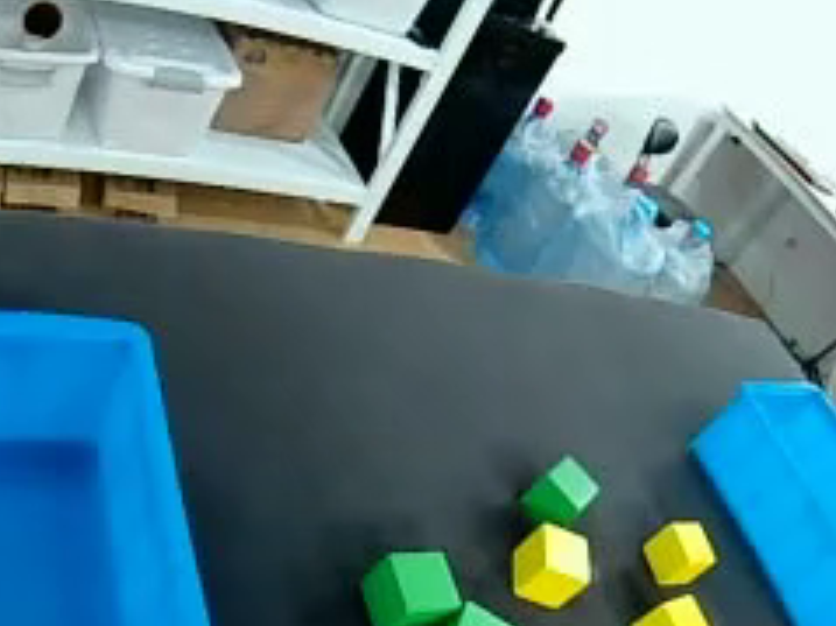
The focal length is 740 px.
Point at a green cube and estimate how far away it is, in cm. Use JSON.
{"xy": [407, 589], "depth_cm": 31.2}
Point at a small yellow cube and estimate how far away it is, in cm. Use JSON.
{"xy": [680, 554], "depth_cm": 40.8}
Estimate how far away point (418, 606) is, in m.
0.308
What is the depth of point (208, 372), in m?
0.387
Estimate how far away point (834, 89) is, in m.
2.552
